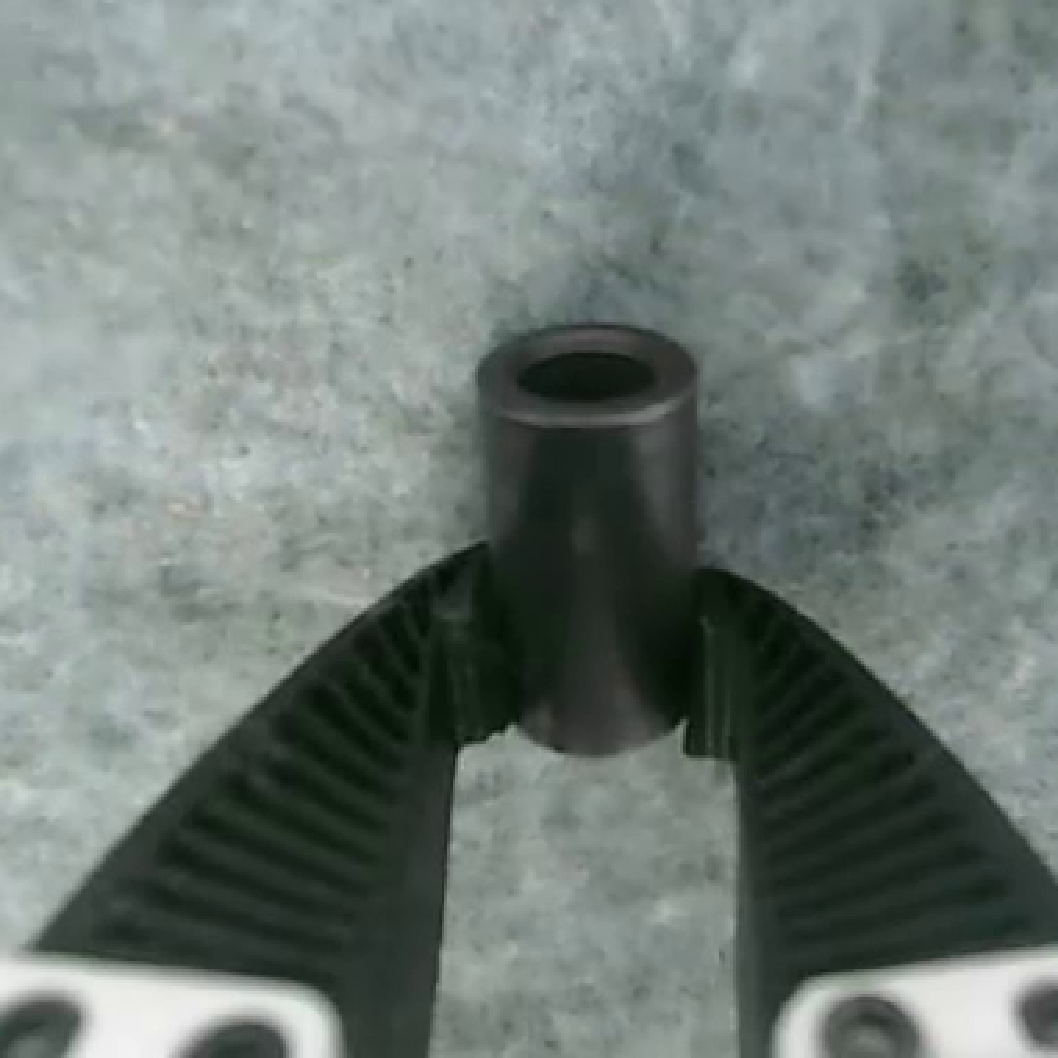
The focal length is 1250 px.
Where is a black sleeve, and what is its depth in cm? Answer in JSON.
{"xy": [587, 462], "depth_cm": 10.2}
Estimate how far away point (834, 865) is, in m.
0.09
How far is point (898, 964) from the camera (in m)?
0.08
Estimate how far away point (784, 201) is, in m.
0.11
